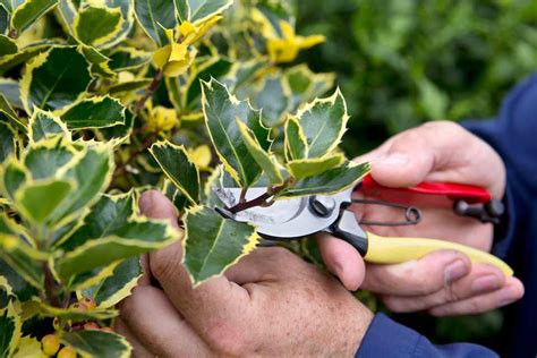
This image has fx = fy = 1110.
(1) Can the hand, opened 0.04m, get around the shear spring? True or false?
Solution: True
(2) I'd like to know the width of the curved cutting blade @ <282, 213>. Report lengths in meters. Round it.
Solution: 0.02m
(3) Would the pruning shears go between two walls 0.1m apart? True or false?
Solution: True
(4) Length of the pruning shears (longest side), in meters? Round it.
Solution: 0.18m
(5) Figure out the length of the shear spring. Report lengths in meters. Round it.
Solution: 0.05m
(6) what length is the yellow shear handle @ <422, 249>
Report lengths in meters. Round it.
Solution: 0.10m
